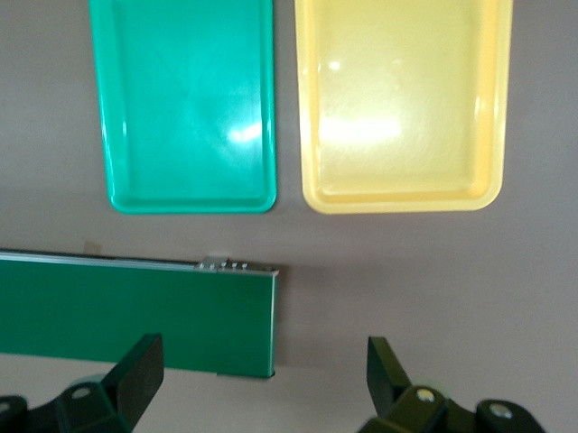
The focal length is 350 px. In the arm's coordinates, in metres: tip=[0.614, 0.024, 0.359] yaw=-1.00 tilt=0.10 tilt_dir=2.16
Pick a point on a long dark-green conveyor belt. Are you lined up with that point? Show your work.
Long dark-green conveyor belt: at (136, 319)
Where the gripper would land: (305, 229)
Offset right in the picture ≈ -0.235 m
Offset up in the picture ≈ -0.120 m
Picture right, in the arm's axes = (cos(yaw), sin(yaw)) = (cos(-1.00), sin(-1.00)) = (0.540, -0.841)
Picture up, in the arm's axes = (-sin(yaw), cos(yaw)) = (0.841, 0.540)
Move = offset right · picture right + offset up · picture up = -0.235 · (0.540, -0.841) + (-0.120) · (0.841, 0.540) = (-0.228, 0.133) m
Target = tip + move = (0.614, 0.024) + (-0.228, 0.133) = (0.386, 0.157) m
Length of the move = √((-0.228)² + 0.133²) = 0.264 m
Lined up (within 0.02 m)? 0.264 ≥ 0.02, so no
